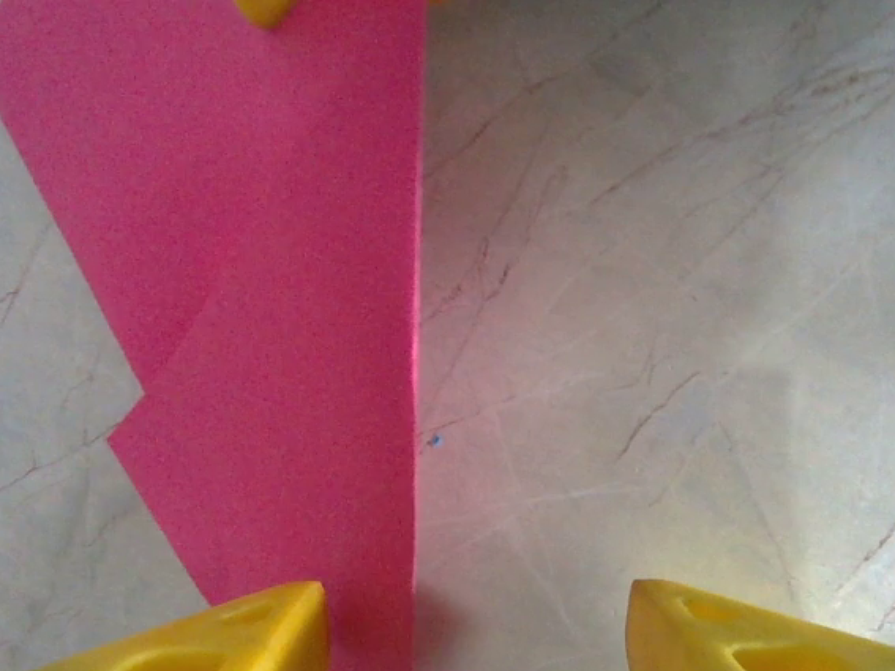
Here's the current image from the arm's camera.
- Please find the distance between the pink paper seen at 224,166 and the gripper's fingertips. Tell me briefly.
- My estimate: 95 millimeters.
